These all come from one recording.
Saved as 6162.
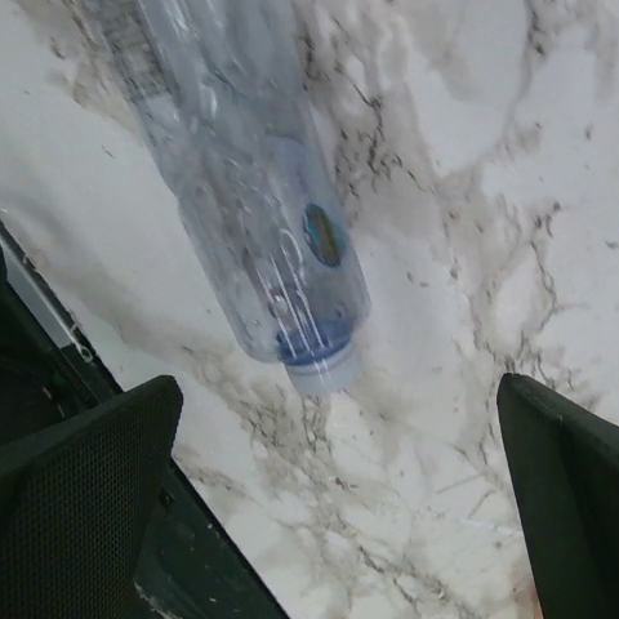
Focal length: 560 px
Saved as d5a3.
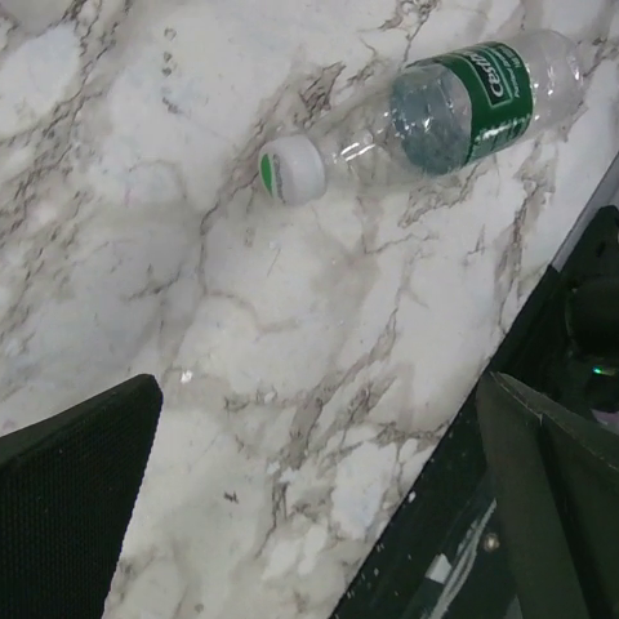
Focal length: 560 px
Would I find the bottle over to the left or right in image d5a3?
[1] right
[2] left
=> [1]
